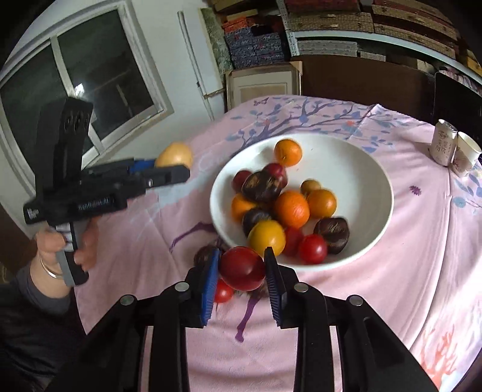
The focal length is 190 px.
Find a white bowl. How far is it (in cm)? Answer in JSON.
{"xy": [360, 185], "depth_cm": 23.4}
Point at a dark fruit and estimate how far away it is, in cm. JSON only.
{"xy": [333, 229], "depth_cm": 18.3}
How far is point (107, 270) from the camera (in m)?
0.253
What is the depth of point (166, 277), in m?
0.226
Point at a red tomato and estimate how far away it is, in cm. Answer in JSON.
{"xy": [241, 267], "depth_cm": 11.1}
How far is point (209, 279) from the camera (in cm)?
8.7
